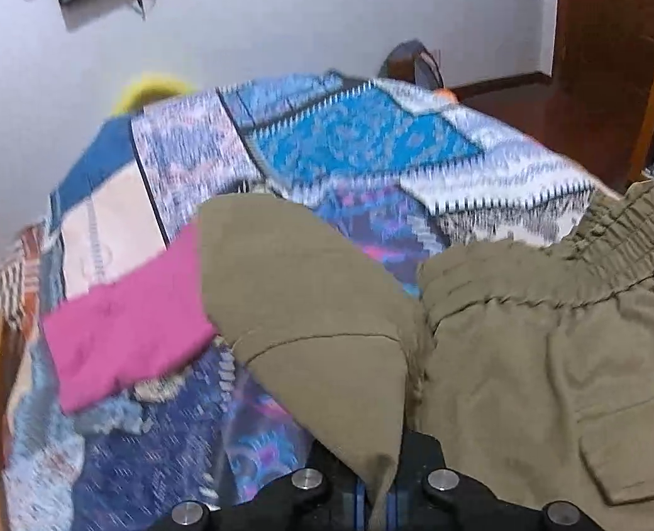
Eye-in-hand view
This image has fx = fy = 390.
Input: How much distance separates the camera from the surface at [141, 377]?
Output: About 341 millimeters from the camera.
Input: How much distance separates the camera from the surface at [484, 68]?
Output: About 1743 millimeters from the camera.
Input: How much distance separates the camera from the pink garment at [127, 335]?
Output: About 370 millimeters from the camera.
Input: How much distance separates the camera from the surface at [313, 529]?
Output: About 63 millimeters from the camera.
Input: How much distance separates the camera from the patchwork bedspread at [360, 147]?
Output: About 463 millimeters from the camera.
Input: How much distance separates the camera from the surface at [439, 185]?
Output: About 356 millimeters from the camera.
